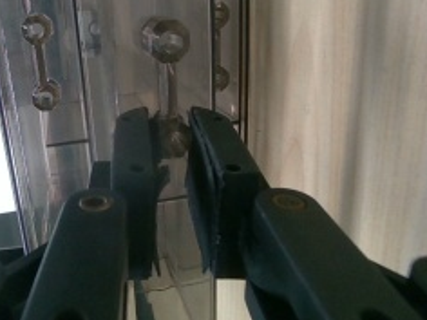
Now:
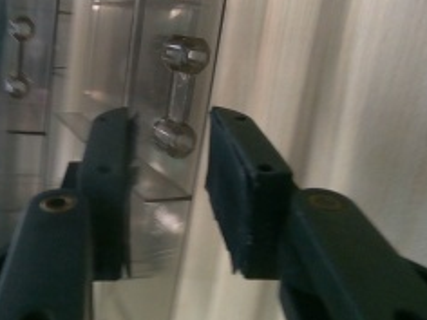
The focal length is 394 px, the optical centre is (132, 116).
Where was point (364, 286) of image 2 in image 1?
on the gripper
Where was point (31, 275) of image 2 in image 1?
on the gripper
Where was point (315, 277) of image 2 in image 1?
on the gripper
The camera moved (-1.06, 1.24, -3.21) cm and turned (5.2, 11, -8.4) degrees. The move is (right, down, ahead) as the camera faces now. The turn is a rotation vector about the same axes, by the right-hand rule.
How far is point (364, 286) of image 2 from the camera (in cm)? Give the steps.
In image 1: it moves with the camera, so can't triangulate
Depth: about 5.0 cm
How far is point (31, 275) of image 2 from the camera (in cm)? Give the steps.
In image 1: it moves with the camera, so can't triangulate
Depth: about 5.3 cm
